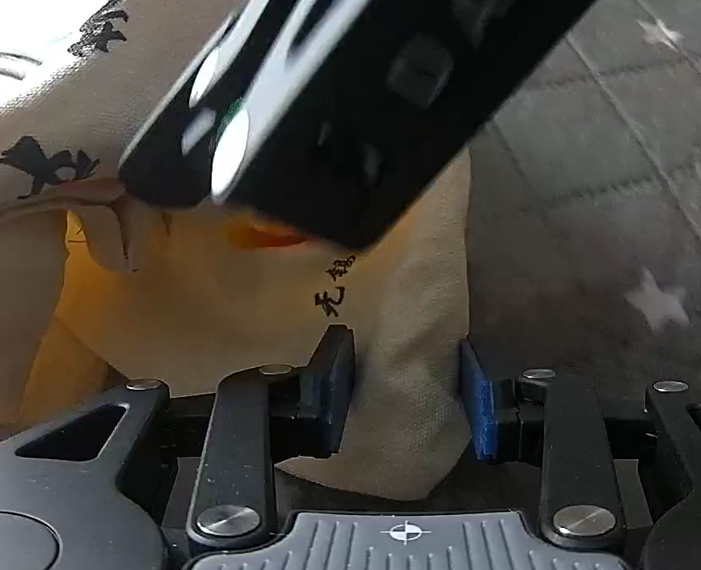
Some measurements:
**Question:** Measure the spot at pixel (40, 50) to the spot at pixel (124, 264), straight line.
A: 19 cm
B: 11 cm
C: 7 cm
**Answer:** A: 19 cm

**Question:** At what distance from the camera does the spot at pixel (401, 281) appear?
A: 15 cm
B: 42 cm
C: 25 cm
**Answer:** A: 15 cm

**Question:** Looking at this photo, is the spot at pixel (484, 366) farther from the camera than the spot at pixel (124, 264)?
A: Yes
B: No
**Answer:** B: No

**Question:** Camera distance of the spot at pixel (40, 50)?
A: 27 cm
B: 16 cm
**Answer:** A: 27 cm

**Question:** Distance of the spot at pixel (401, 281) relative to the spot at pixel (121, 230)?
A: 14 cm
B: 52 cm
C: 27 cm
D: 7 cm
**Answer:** D: 7 cm

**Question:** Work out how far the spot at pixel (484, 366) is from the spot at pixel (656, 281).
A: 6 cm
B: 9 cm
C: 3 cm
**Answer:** B: 9 cm

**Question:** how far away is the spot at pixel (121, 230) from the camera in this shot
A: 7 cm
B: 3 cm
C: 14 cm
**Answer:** C: 14 cm

